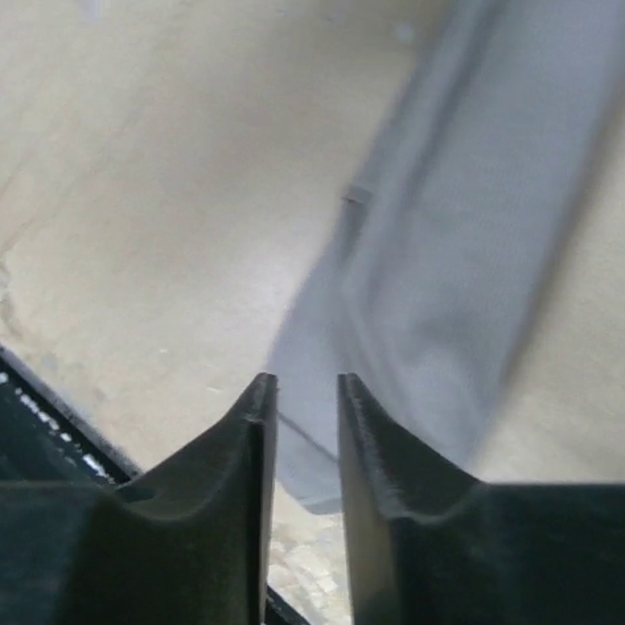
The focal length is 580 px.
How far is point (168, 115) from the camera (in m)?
0.25
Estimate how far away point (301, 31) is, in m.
0.22
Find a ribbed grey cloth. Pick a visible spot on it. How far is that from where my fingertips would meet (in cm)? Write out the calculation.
Where the fingertips would meet: at (307, 385), depth ≈ 15.0 cm
Ribbed grey cloth: at (408, 316), depth ≈ 22.3 cm
Ahead = object depth − fingertip depth = 22.3 − 15.0 = 7.3 cm
Right of the fingertips ≈ 3.9 cm
Down from the fingertips ≈ -1.9 cm
Total distance = √(ahead² + right² + down²) = √(7.3² + 3.9² + (-1.9)²) = 8.5 cm
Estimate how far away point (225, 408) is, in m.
0.26
